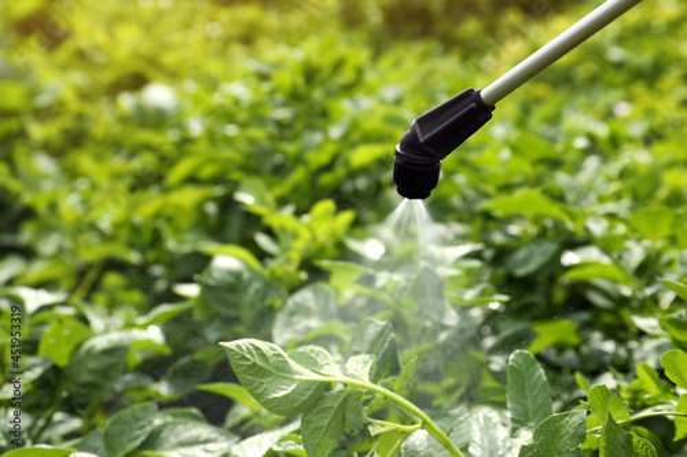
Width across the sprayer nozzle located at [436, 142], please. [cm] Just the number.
2.6
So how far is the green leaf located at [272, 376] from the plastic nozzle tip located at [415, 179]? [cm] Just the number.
13.2
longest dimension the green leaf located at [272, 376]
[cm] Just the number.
5.5
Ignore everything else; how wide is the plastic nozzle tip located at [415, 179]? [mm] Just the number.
24
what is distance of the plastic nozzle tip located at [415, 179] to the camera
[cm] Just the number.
53.3
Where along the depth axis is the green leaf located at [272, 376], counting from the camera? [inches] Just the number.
19.4
